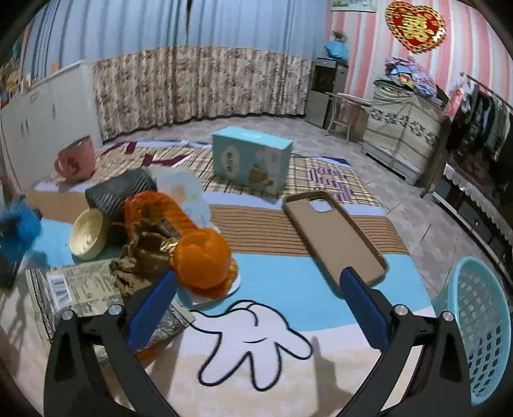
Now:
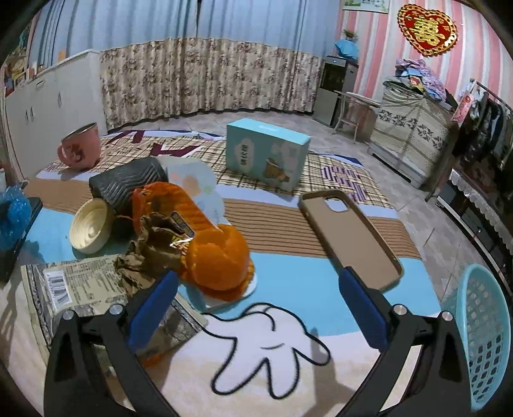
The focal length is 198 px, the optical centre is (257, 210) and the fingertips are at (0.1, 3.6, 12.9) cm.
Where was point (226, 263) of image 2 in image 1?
[207, 262]
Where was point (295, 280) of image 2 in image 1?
[278, 278]
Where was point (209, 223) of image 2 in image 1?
[196, 227]
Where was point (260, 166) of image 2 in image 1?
[245, 172]
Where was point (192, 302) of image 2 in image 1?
[181, 301]
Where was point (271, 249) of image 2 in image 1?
[256, 249]
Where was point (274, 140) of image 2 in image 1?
[256, 146]
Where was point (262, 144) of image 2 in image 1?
[245, 150]
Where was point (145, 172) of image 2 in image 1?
[136, 183]
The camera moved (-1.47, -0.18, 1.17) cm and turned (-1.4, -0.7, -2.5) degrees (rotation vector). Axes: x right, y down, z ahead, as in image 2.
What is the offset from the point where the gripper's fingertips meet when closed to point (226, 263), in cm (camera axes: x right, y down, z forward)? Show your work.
Match in image 1: (207, 262)
Lens distortion: small
Corrected for the turn = (207, 262) rotated by (1.4, 0.7, 2.5) degrees = (208, 255)
Parallax in x = 208 - 226 = -18 px
Pixels from centre = 208 - 257 = -49 px
Depth = (focal length * move right - pixels from centre * move ahead) / parallax = (198 * (-1.47) - (-49) * 1.17) / (-18) = (-291.06 - (-57.33)) / (-18) = -233.73 / (-18) = 13.0 cm
Right of the camera = (x - centre x) * depth / focal length = (226 - 257) * 13.0 / 198 = -2.0 cm
Down from the camera = (y - centre y) * depth / focal length = (263 - 210) * 13.0 / 198 = 3.5 cm
Offset = (right, down, depth) - fingertips = (-2.0, 3.5, 13.0) - (0.1, 3.6, 12.9) = (-2.1, -0.1, 0.1) cm
Between the fingers? maybe
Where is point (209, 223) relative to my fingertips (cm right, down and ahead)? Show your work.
Match in image 1: (196, 227)
Lens distortion: too large to triangulate
Depth by eye ~ 18.2 cm
Right of the camera = (x - centre x) * depth / focal length = (209 - 257) * 18.2 / 198 = -4.4 cm
Down from the camera = (y - centre y) * depth / focal length = (223 - 210) * 18.2 / 198 = 1.2 cm
Offset = (right, down, depth) - fingertips = (-4.4, 1.2, 18.2) - (0.1, 3.6, 12.9) = (-4.5, -2.4, 5.3) cm
Between the fingers? no
